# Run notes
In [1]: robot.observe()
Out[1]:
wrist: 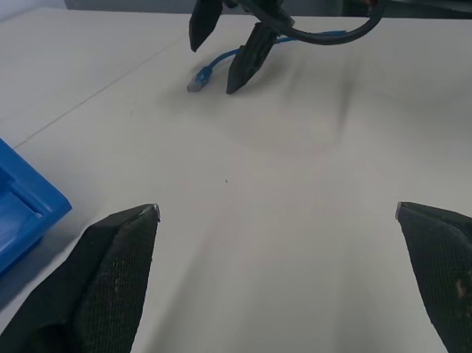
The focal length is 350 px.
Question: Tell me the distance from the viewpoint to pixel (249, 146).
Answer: It's 0.278 m away.

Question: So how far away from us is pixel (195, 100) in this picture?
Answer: Somewhere near 0.347 m.

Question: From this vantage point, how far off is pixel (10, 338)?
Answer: 0.056 m, roughly.

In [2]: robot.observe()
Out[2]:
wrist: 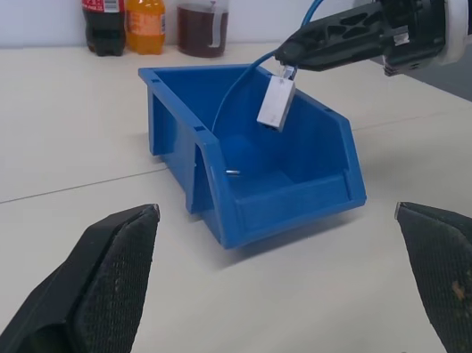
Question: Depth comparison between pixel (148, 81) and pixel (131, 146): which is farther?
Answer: Pixel (131, 146), it's more distant.

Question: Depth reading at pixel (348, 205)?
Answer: Around 0.278 m.

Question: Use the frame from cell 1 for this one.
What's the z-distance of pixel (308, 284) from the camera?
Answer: Depth: 0.177 m.

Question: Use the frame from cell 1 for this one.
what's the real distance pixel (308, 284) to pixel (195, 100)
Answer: Just about 0.226 m.

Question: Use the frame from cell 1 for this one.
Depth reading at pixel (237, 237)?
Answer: Its depth is about 0.207 m.

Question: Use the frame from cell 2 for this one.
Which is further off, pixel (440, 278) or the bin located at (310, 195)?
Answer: The bin located at (310, 195) is more distant.

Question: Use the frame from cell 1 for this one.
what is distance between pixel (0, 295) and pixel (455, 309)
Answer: Looks like 0.208 m.

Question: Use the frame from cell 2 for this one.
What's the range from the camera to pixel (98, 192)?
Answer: It's about 0.316 m away.

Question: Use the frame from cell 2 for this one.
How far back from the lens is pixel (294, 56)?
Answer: 0.241 m from the camera.

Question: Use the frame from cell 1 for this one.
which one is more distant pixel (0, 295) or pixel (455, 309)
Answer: It would be pixel (0, 295).

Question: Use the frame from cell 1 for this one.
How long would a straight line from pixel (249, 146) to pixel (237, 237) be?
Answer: 0.093 m or so.

